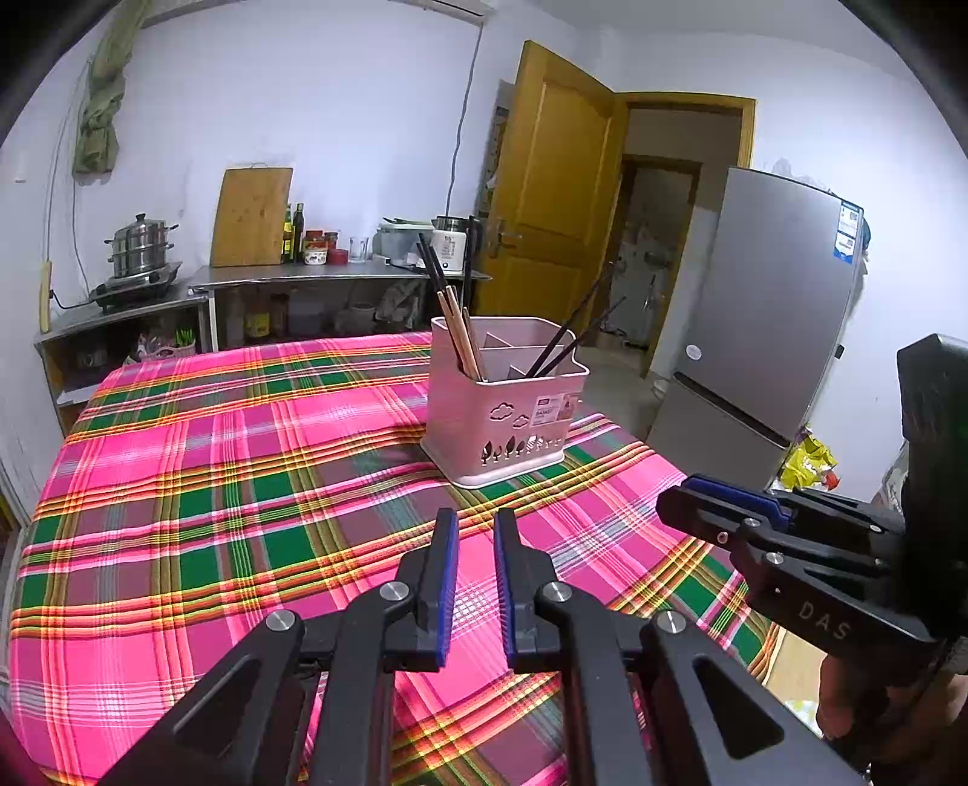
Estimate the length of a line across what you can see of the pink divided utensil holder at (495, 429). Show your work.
Real size ≈ 15.3 cm
Edges: (428, 396), (574, 409)
Apparent size = √((574 - 428)² + (409 - 396)²) = 147 px
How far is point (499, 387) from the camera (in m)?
0.31
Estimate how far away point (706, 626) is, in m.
0.24
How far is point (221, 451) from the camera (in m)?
0.32
